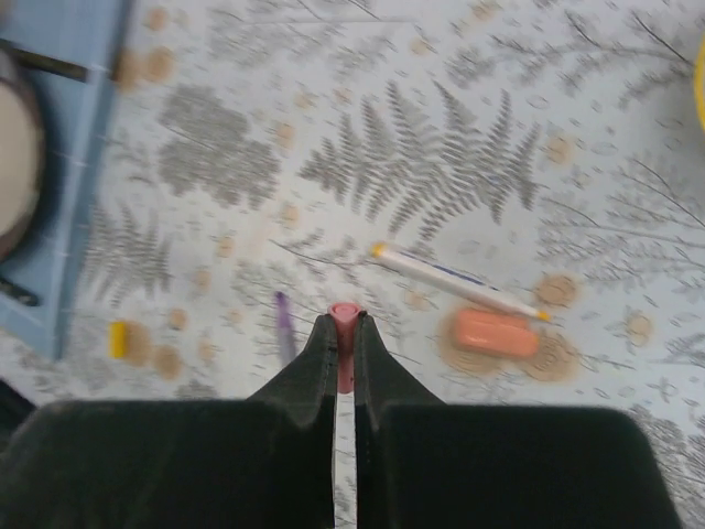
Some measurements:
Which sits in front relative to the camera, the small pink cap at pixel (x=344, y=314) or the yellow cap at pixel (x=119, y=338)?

I'd say the small pink cap.

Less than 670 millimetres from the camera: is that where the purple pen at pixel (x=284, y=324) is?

Yep.

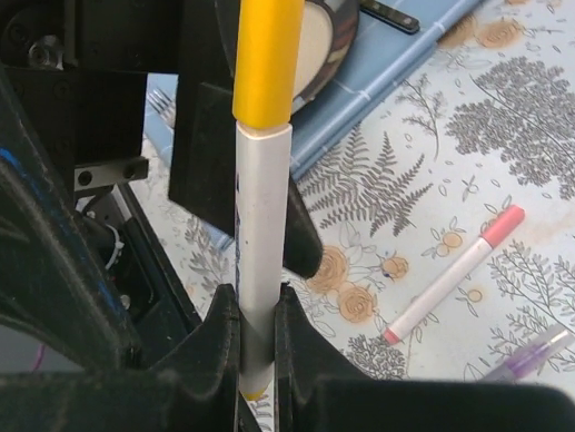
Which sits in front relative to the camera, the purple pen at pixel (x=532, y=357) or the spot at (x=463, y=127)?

I'd say the purple pen at pixel (x=532, y=357).

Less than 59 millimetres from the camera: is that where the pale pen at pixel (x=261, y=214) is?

Nope.

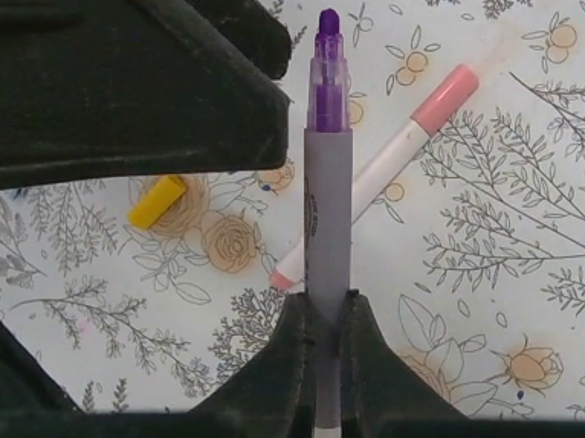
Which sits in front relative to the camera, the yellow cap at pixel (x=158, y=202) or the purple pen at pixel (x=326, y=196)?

I'd say the purple pen.

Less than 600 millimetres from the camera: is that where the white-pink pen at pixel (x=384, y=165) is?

Yep.

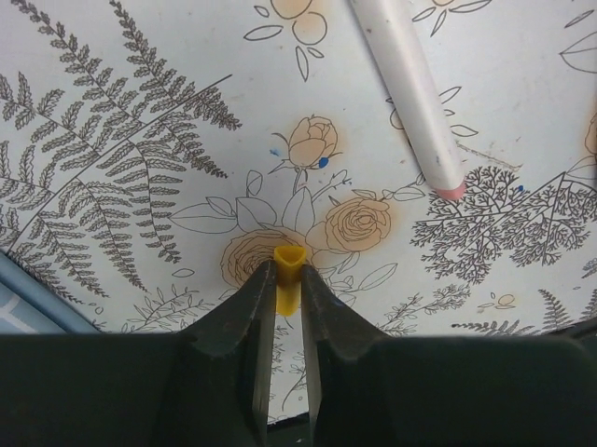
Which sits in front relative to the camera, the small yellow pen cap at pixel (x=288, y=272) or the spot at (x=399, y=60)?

I'd say the spot at (x=399, y=60).

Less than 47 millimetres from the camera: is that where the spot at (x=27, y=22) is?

Nope.

